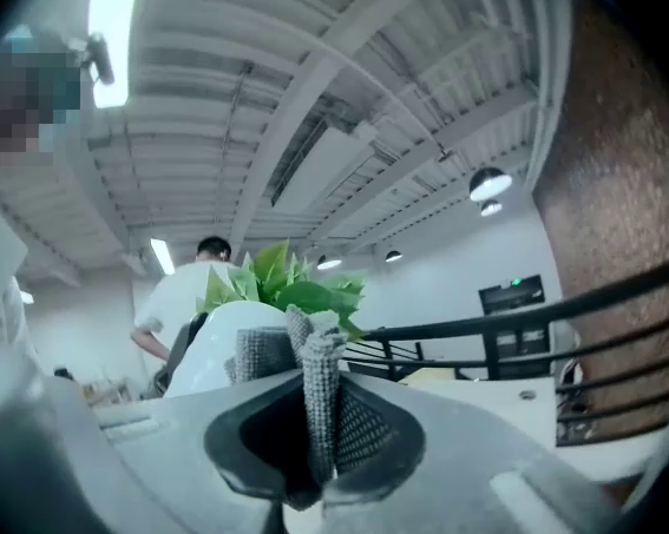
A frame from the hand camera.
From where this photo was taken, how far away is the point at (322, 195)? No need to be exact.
245 centimetres
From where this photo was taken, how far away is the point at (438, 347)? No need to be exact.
495 centimetres
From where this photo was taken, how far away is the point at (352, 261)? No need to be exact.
613 centimetres
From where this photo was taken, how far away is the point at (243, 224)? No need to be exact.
252 centimetres
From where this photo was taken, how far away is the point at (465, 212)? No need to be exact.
462 centimetres
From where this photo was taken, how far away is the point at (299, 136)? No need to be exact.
171 centimetres
